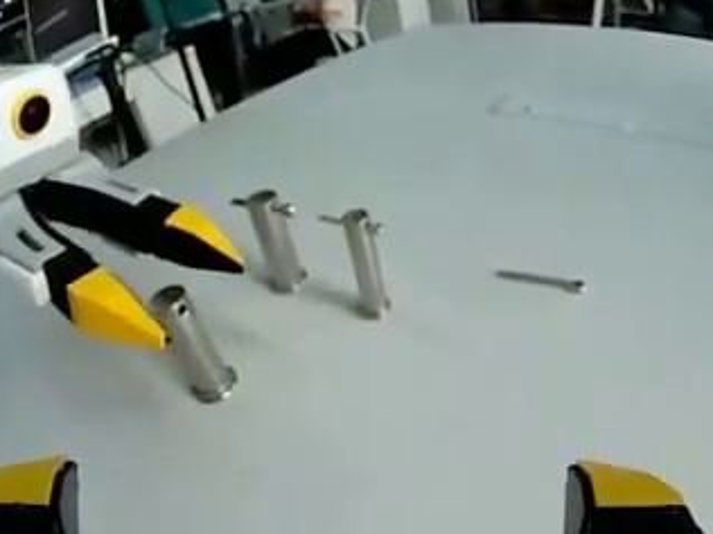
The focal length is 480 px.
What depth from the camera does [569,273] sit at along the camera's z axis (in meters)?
0.265

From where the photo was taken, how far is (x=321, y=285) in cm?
30.4

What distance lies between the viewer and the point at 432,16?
3.606 m

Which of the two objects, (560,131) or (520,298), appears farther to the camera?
(560,131)

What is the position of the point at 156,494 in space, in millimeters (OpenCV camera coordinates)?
(-90, 108, 192)

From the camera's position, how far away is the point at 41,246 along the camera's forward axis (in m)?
0.190

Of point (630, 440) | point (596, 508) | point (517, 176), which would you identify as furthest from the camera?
point (517, 176)

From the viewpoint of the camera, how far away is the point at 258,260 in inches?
13.47

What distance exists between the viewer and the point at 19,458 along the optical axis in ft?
0.700

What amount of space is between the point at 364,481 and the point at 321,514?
0.023 meters

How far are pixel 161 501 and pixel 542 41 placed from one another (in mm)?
886

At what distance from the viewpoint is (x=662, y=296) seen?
0.763 ft

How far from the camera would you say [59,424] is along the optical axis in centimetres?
23.4

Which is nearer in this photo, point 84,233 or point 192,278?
point 192,278

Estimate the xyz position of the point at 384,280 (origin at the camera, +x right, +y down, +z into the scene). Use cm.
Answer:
(1.8, 0.8, 29.5)

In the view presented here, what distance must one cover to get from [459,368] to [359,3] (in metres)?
3.370

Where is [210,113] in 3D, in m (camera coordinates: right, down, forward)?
(-0.690, -0.745, 2.157)

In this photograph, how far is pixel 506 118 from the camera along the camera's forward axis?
478mm

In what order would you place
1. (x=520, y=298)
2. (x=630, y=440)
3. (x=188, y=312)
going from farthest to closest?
(x=520, y=298) → (x=188, y=312) → (x=630, y=440)

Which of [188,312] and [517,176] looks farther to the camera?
[517,176]

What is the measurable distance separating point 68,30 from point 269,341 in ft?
2.539

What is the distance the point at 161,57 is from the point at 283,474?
7.232ft

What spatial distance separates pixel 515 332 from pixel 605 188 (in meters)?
0.172
